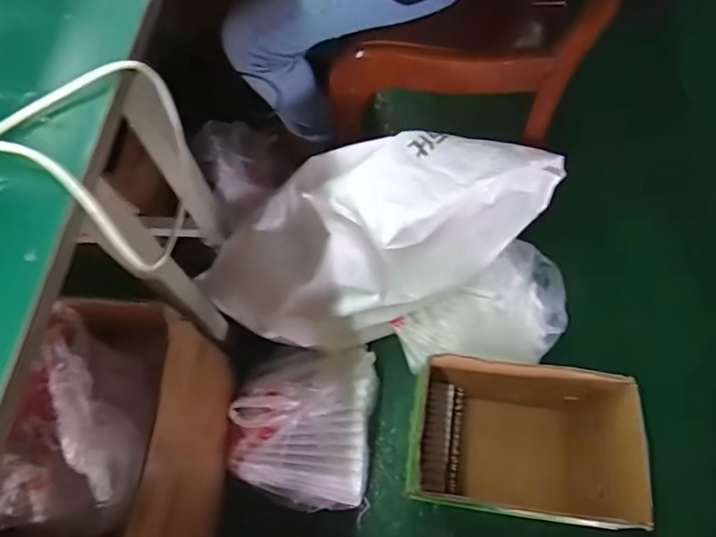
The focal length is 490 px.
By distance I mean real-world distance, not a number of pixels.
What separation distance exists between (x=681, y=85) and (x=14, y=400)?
1244mm

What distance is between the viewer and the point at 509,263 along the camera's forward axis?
103.4cm

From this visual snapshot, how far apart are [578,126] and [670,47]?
24.2cm

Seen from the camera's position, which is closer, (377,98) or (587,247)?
(587,247)

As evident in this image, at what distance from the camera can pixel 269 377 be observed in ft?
3.314

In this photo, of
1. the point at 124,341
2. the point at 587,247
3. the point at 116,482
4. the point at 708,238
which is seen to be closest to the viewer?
the point at 116,482

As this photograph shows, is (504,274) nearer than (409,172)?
No

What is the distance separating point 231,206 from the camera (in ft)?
3.648

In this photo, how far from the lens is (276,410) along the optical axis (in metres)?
0.925

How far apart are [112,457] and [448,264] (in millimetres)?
647

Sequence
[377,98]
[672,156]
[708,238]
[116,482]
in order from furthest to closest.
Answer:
[377,98], [672,156], [708,238], [116,482]

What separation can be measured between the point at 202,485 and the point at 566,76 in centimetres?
98.3

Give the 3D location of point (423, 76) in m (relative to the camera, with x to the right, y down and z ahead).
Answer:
(0.121, -0.356, 0.908)

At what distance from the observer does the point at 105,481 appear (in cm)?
58.5

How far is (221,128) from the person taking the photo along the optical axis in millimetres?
1066

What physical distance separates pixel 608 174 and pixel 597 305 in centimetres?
30.8

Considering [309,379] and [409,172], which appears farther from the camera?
[309,379]

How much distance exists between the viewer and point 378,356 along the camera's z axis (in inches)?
40.25

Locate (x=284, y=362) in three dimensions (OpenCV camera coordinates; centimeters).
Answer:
(-15.6, 19.8, 102.8)

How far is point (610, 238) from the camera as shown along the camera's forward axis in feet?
3.600

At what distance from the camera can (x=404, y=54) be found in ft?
2.949

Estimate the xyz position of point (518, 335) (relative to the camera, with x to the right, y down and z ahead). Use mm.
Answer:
(331, 139, 1006)

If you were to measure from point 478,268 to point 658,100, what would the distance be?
22.09 inches
